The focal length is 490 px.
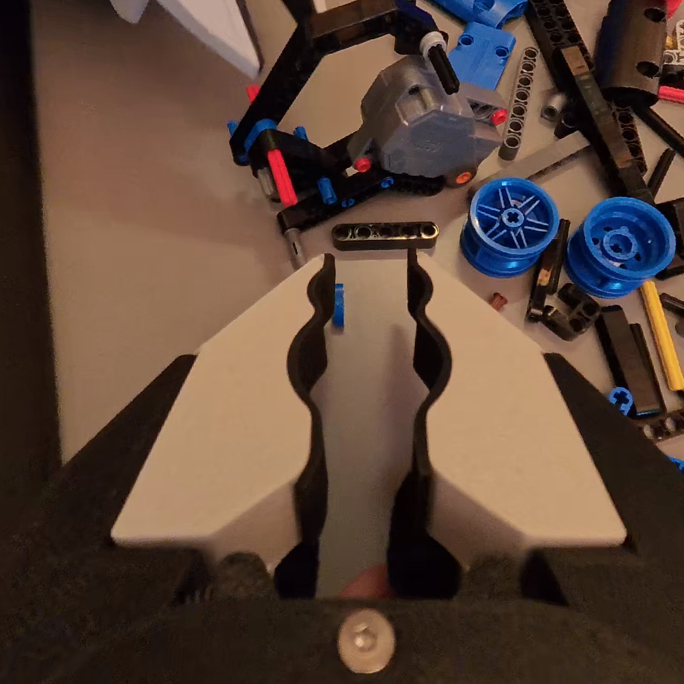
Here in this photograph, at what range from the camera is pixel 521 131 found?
184 millimetres

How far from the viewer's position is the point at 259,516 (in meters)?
0.07

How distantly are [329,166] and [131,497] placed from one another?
0.13 metres

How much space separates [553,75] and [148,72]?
17.7cm

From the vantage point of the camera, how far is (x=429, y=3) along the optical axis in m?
0.21

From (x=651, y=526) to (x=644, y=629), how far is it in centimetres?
1.4

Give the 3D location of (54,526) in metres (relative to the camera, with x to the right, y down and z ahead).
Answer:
(-0.037, 0.023, 0.068)

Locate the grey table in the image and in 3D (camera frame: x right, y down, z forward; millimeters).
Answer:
(143, 201), at (-76, -56, 191)

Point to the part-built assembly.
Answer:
(357, 126)

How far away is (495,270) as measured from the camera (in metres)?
0.17

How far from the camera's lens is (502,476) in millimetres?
71

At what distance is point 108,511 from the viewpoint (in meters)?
0.07

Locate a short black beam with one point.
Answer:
[385, 234]

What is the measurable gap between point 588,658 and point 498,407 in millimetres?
38

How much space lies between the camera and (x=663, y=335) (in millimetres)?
161

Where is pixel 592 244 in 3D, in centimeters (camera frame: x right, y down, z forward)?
(8.5, -3.3, 15.5)

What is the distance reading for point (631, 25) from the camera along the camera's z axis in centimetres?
19.0
